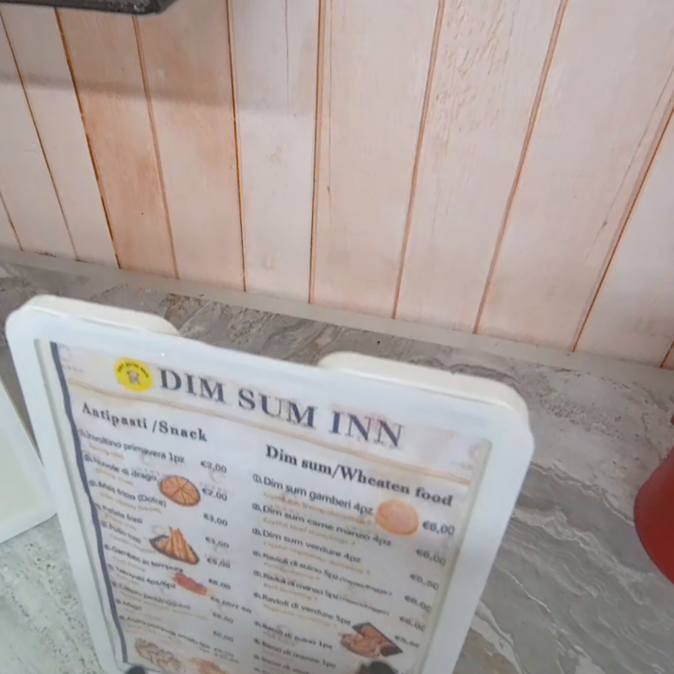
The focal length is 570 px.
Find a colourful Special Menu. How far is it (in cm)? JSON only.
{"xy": [270, 503], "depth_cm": 20.1}
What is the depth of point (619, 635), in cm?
31.9
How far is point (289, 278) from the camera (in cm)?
52.0
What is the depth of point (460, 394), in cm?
15.7
